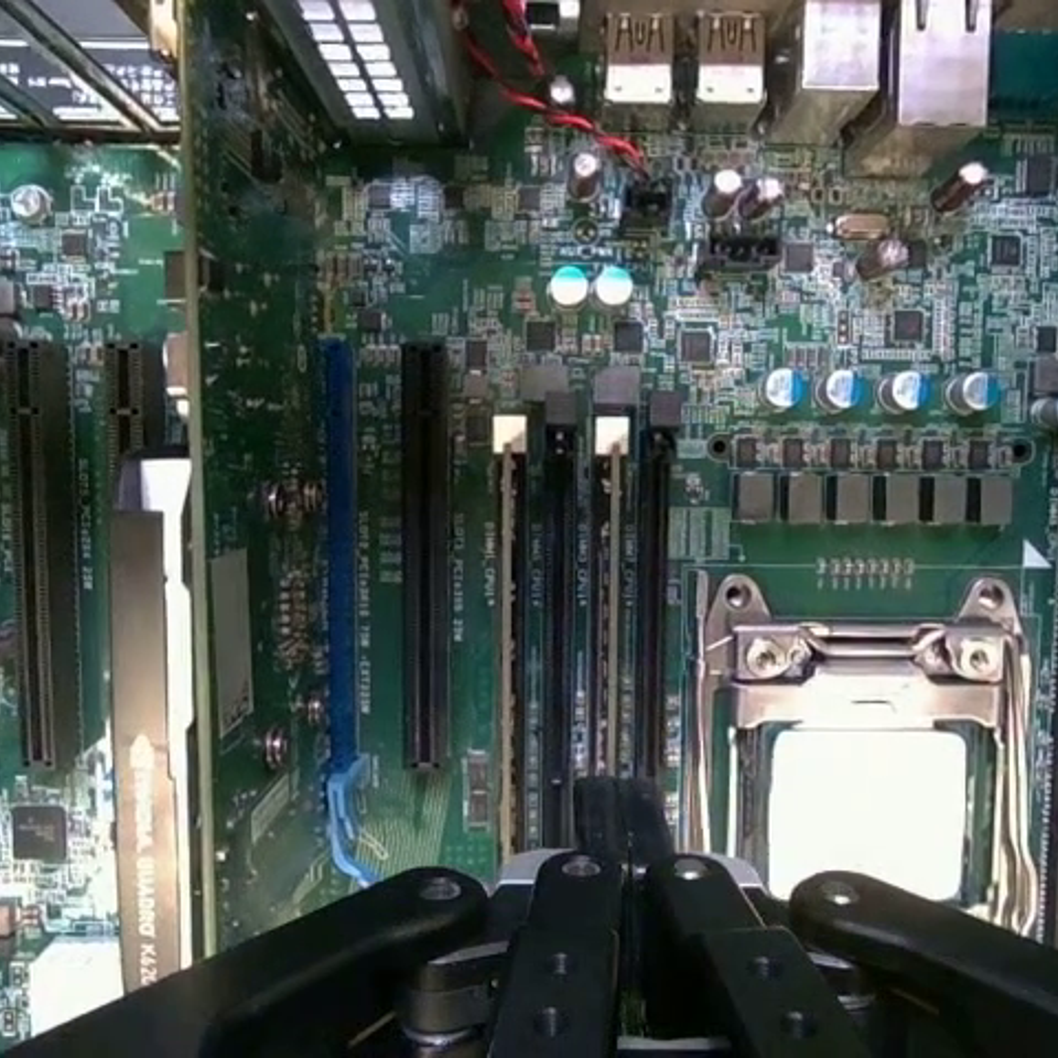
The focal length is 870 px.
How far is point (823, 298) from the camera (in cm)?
18.6
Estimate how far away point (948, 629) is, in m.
0.188
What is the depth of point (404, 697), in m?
0.189
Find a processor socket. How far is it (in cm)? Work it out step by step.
Position in the image: (865, 772)
Edge pixels: (689, 752), (1028, 755)
Size in the image = √((1028 − 689)² + (755 − 752)²) = 339 px
Physical size ≈ 7.5 cm
Depth = focal length × physical size ÷ size in the image = 870 × 7.5 ÷ 339 = 19.2 cm
